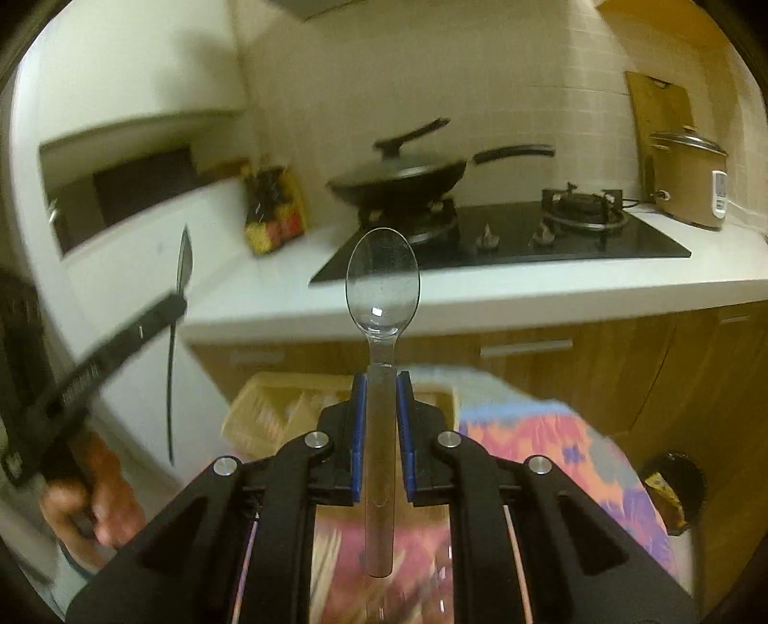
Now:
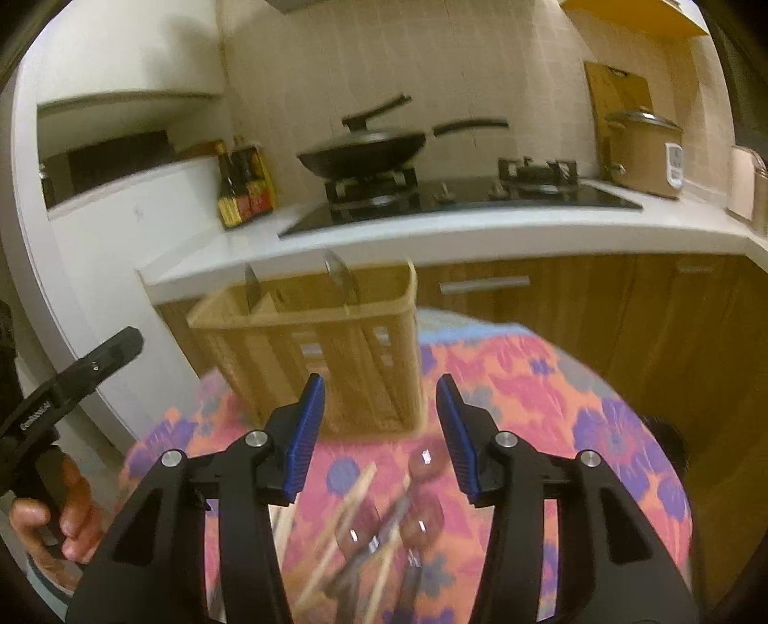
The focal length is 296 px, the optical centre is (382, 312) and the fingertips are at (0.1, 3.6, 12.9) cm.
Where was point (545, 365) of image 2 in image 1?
[577, 451]
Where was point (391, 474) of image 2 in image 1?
[419, 562]
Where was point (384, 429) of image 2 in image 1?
[415, 518]
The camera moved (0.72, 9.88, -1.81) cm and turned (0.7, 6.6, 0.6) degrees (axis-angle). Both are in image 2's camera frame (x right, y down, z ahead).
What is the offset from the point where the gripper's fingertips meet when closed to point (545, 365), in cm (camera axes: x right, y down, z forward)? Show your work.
In image 1: (577, 451)
Lens distortion: too large to triangulate
Depth by eye ≈ 29.3 cm
Right of the camera ≈ 18.3 cm
Down from the camera ≈ 5.9 cm
Offset = (right, down, depth) - fingertips = (18.3, 5.9, 29.3) - (0.1, 3.6, 12.9) = (18.2, 2.3, 16.4) cm
Is that point where the fingertips would close? no
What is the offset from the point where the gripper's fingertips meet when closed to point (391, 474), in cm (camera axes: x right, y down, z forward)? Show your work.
In image 1: (419, 562)
Lens distortion: too large to triangulate
Depth by eye ≈ 22.7 cm
Right of the camera ≈ 0.8 cm
Down from the camera ≈ 14.0 cm
Offset = (right, down, depth) - fingertips = (0.8, 14.0, 22.7) - (0.1, 3.6, 12.9) = (0.7, 10.4, 9.8) cm
Is that point where the fingertips would close? no
